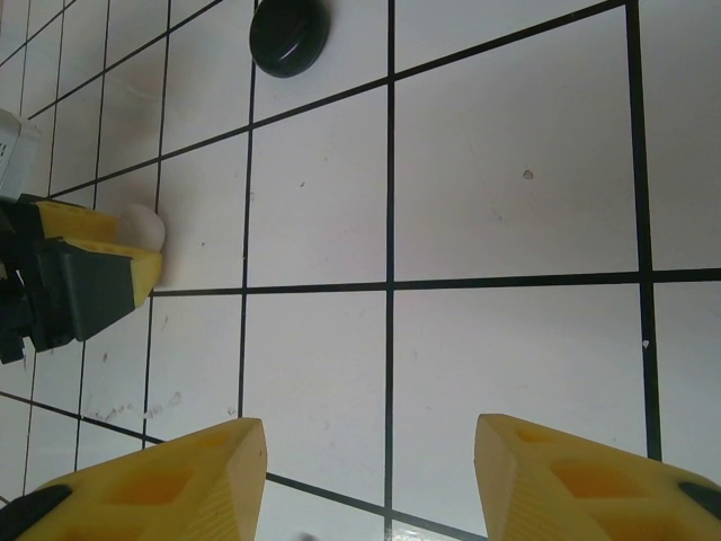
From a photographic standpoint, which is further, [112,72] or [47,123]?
[47,123]

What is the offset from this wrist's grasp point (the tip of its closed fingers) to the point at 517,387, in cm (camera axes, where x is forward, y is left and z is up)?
(7.5, -5.8, -0.8)

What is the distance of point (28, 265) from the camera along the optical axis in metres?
0.242

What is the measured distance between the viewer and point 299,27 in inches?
9.03

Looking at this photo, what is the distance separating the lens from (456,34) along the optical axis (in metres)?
0.196

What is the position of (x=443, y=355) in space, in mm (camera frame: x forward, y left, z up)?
(187, -35, -34)

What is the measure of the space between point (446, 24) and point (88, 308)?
244 millimetres

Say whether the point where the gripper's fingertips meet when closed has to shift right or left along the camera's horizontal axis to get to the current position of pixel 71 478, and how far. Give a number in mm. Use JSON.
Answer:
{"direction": "left", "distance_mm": 46}

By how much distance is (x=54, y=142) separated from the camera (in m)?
0.446

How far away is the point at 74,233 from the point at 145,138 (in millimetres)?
94

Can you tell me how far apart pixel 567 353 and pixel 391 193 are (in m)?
0.102

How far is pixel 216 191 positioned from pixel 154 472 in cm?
23.9

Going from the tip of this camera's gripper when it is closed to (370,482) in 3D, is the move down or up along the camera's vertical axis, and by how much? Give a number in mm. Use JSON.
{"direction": "down", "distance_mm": 60}

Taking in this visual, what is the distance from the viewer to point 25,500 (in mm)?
61

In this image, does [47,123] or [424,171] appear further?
[47,123]

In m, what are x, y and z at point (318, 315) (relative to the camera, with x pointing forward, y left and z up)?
(0.228, 0.021, -0.020)

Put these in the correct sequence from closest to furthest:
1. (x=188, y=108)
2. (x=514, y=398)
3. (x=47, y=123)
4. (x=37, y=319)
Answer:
(x=514, y=398) < (x=37, y=319) < (x=188, y=108) < (x=47, y=123)

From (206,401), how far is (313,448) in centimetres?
8.8

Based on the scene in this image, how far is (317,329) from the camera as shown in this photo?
22.7 centimetres

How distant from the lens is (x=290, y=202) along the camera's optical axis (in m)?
0.246

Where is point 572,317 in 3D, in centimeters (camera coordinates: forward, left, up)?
(15.9, -7.6, -1.5)

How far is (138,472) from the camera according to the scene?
70mm

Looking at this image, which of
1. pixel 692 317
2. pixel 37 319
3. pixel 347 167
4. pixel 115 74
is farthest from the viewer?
pixel 115 74

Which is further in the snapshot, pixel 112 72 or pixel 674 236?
pixel 112 72

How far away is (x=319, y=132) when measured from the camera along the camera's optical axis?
23.8cm

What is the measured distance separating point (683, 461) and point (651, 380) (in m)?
0.025

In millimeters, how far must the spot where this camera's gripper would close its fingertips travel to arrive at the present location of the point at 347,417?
123
